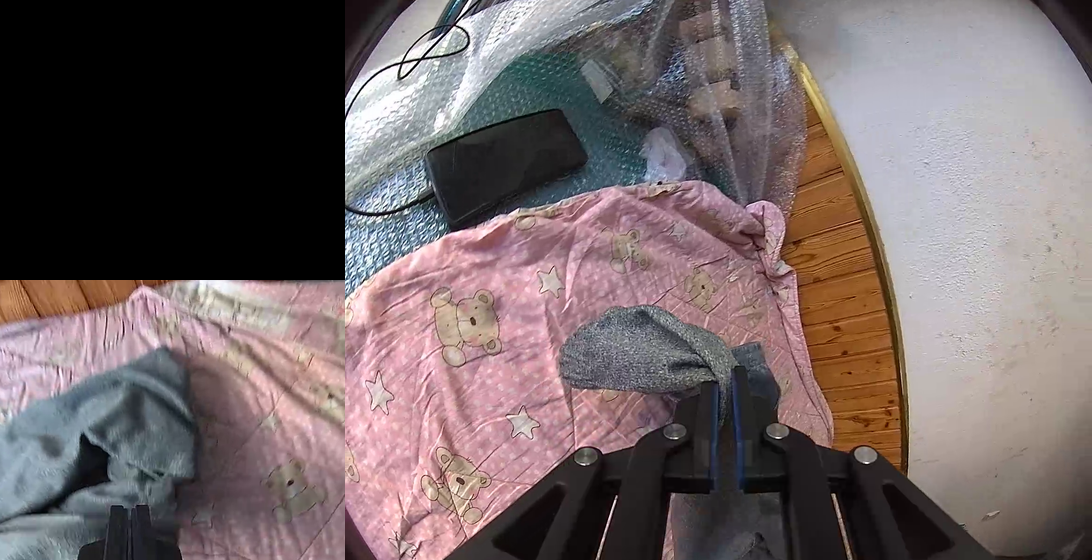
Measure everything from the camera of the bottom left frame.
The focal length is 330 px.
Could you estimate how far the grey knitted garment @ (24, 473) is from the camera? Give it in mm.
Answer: 348
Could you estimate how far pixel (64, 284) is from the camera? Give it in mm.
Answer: 523
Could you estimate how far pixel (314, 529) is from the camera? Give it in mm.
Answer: 288
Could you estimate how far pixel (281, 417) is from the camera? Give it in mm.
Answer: 365
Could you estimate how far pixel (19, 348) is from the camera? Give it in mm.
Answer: 528
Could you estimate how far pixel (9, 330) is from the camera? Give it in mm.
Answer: 542
